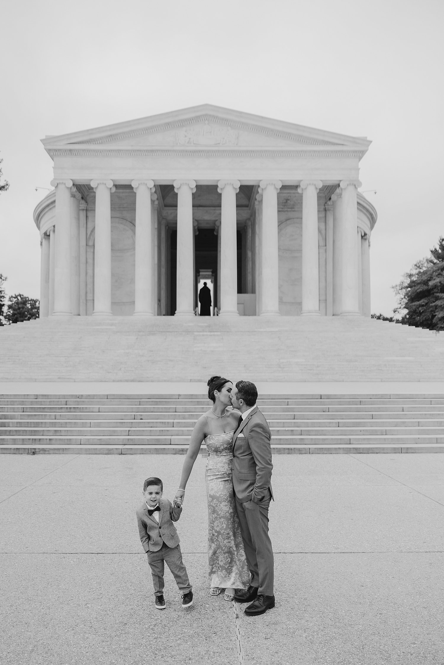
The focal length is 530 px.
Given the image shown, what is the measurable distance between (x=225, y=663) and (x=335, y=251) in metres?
45.8

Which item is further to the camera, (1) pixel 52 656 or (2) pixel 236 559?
(2) pixel 236 559

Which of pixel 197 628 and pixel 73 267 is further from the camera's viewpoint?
pixel 73 267

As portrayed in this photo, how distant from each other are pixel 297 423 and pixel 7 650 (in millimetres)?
11857

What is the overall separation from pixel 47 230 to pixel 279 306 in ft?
85.7

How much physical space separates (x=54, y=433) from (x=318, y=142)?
1386 inches

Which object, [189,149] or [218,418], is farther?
[189,149]

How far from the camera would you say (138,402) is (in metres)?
17.2

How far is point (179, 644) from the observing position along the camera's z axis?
4781mm

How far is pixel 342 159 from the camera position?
42.8 metres

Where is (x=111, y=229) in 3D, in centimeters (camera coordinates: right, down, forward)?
(-1026, -958, 4953)

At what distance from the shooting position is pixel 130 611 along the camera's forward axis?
5.36 m

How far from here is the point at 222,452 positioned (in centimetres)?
586

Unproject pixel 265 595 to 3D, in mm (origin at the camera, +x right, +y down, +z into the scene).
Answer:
(446, 2687, 5445)

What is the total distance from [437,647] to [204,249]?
5963 centimetres

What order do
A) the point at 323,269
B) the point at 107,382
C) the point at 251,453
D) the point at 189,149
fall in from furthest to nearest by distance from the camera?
1. the point at 323,269
2. the point at 189,149
3. the point at 107,382
4. the point at 251,453

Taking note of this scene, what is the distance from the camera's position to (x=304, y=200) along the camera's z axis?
43.2 meters

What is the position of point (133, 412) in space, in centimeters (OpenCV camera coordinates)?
(-278, 250, 1670)

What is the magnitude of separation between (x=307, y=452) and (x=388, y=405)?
4.75 meters

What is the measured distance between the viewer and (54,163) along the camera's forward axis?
141 ft

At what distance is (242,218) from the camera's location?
53812 millimetres

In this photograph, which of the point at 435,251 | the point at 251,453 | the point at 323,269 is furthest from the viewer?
the point at 435,251

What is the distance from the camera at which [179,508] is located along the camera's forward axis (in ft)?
18.3
